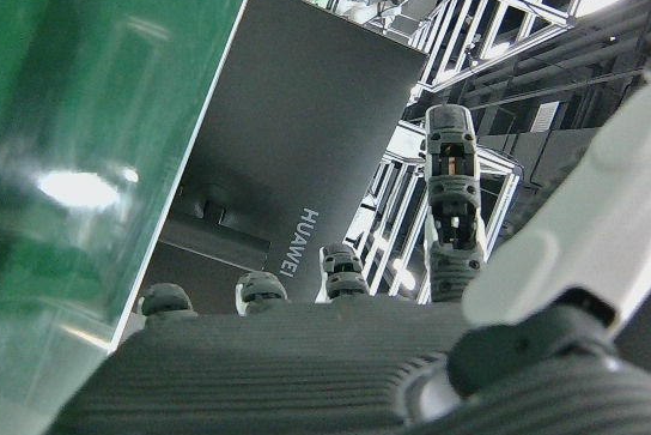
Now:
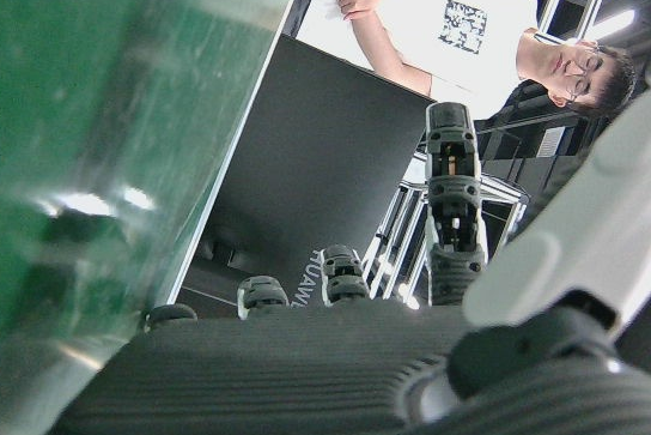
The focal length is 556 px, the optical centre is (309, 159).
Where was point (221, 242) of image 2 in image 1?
[213, 201]
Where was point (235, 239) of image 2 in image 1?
[226, 198]
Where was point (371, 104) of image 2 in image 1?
[361, 59]
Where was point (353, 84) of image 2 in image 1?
[343, 38]
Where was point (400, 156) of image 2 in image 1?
[390, 111]
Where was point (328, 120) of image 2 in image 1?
[317, 76]
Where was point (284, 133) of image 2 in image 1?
[273, 90]
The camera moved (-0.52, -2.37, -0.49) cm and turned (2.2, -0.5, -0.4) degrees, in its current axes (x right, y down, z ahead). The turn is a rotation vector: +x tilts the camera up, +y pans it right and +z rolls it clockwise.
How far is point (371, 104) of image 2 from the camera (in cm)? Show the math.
In image 1: (361, 59)
Lens distortion: small
With the camera's turn undone = (361, 59) rotated by (-2.2, 0.5, 0.4) degrees = (366, 81)
Shift in y = 81 - 104 = -23 px
Pixels from centre = 81 - 159 = -78 px
Depth = (focal length × move down - pixels from centre × move ahead) / shift = (556 × (-2.37) - (-78) × (-0.49)) / (-23) = (-1317.72 - 38.22) / (-23) = -1355.94 / (-23) = 59.0 cm
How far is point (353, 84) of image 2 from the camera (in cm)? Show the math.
In image 1: (343, 38)
Lens distortion: small
With the camera's turn undone = (343, 38) rotated by (-2.2, 0.5, 0.4) degrees = (348, 60)
Shift in y = 60 - 84 = -24 px
Pixels from centre = 60 - 159 = -99 px
Depth = (focal length × move down - pixels from centre × move ahead) / shift = (556 × (-2.37) - (-99) × (-0.49)) / (-24) = (-1317.72 - 48.51) / (-24) = -1366.23 / (-24) = 56.9 cm
